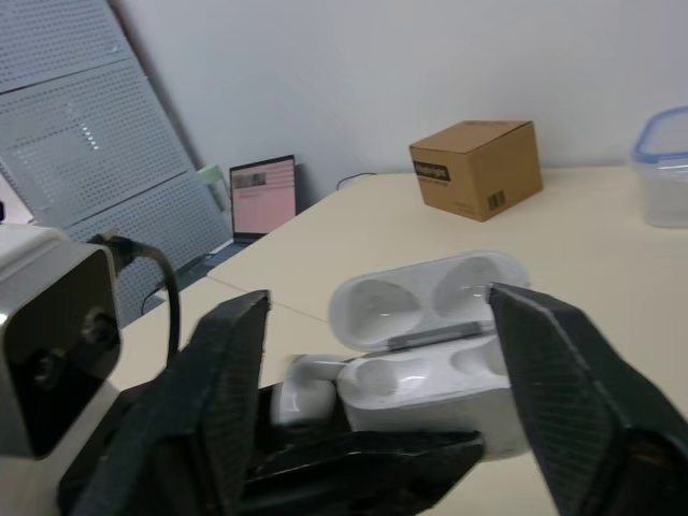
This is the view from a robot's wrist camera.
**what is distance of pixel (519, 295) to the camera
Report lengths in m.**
0.088 m

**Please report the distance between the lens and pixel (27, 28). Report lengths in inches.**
42.7 in

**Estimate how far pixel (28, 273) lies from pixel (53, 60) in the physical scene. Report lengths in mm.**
1365 mm

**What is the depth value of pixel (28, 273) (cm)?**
9.5 cm

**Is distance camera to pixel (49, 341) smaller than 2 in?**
No

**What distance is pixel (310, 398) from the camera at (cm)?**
11.1 cm

